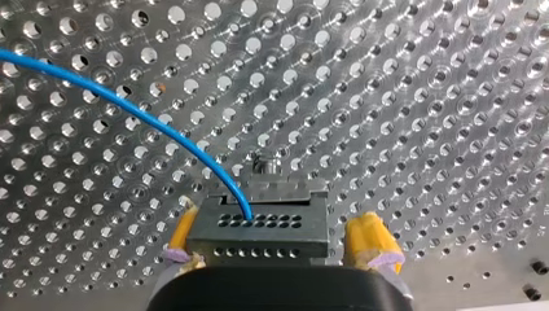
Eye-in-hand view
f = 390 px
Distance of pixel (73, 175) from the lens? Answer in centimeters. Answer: About 25.6 centimeters.
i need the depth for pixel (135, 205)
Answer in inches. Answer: Roughly 10.5 inches from the viewpoint.
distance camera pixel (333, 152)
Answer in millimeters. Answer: That's 253 millimeters.
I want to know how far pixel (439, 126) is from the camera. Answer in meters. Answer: Estimated at 0.247 meters.
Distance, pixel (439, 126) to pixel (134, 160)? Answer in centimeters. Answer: Best guess: 19.6 centimeters.
